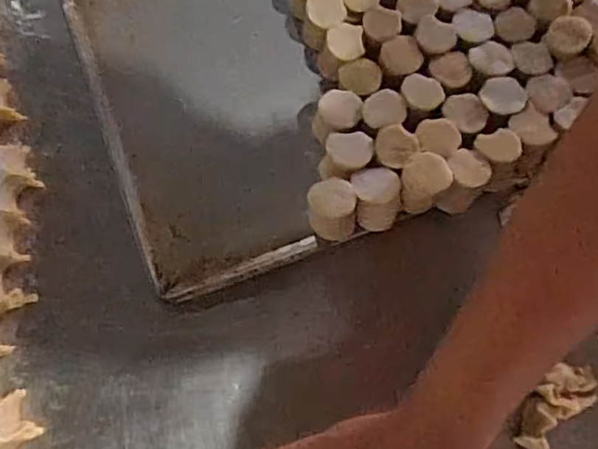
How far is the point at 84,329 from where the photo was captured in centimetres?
43.9

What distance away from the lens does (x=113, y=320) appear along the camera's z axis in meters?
0.441

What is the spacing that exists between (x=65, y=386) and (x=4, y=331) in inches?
2.52

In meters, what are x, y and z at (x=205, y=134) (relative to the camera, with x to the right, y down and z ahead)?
(-0.079, -0.075, 0.484)

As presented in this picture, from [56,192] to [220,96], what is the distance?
0.526 ft

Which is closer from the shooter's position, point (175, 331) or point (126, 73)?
point (175, 331)

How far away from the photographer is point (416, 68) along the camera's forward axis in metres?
0.476

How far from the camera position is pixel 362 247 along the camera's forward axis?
46.7cm

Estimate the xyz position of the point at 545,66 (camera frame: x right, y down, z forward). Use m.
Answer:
(0.189, -0.124, 0.475)

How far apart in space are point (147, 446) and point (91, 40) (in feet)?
1.111

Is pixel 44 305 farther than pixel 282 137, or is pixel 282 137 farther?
pixel 282 137

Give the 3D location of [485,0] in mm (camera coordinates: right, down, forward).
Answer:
(151, -184, 491)

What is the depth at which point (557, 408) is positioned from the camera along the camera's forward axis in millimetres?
455

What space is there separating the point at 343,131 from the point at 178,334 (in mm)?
201

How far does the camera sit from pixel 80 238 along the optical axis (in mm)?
458

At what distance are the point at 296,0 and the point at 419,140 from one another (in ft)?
0.540

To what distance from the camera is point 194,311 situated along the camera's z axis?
17.75 inches

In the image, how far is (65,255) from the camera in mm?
453

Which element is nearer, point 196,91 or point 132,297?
point 132,297

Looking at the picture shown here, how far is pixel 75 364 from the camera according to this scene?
431 millimetres

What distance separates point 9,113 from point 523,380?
428 mm
